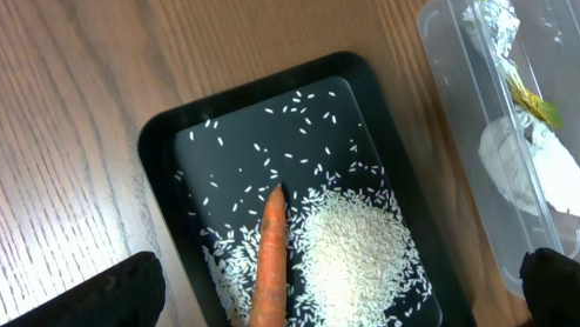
1. Lining up with the orange carrot — what's the left/right and up/down move for the gripper?
0.054 metres left; 0.172 metres down
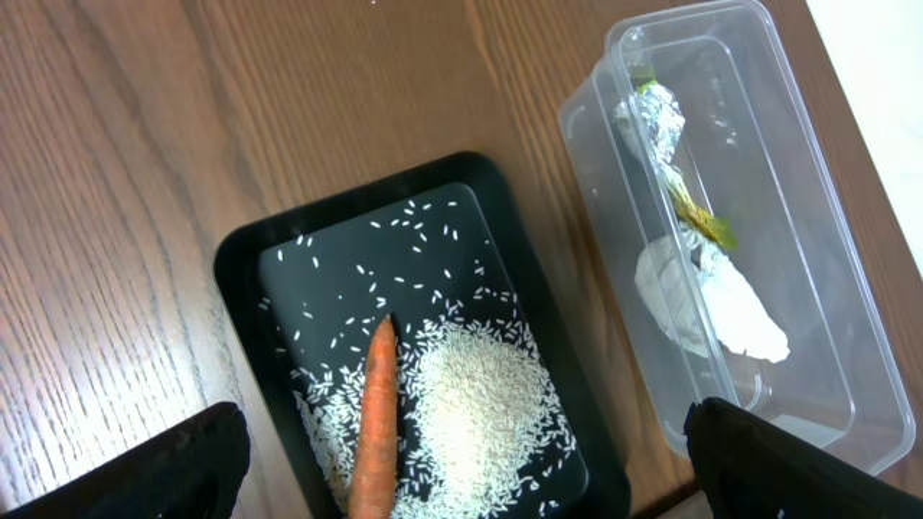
2. Lining up with the carrot — what's the left/right and up/down move for the gripper?
0.053 metres left; 0.161 metres down
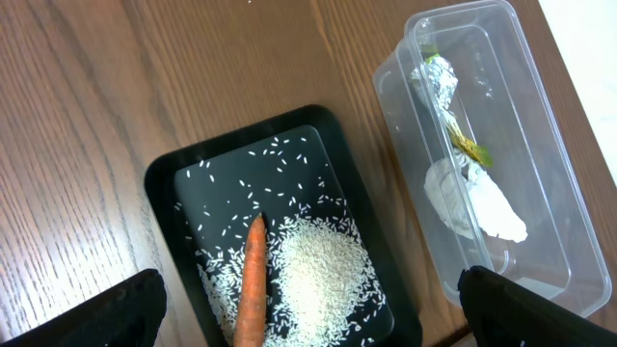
3. Lining up with the orange carrot — what's the left/right and up/down move for the gripper?
0.058 metres left; 0.174 metres down
